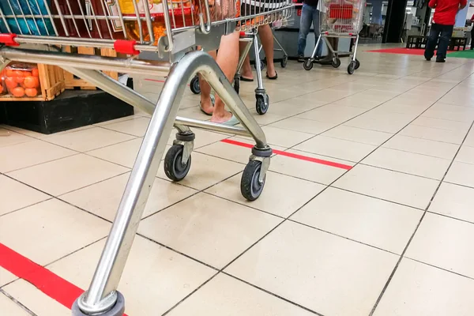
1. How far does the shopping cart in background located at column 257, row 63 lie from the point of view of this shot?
Its depth is about 3.10 m.
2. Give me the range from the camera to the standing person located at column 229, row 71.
Close to 2.68 m.
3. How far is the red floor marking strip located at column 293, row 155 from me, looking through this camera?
Roughly 2.56 m from the viewpoint.
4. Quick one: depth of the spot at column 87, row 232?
It's 1.93 m away.
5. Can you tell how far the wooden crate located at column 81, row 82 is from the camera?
About 2.98 m from the camera.
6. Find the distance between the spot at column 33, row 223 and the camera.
It's about 1.97 m away.
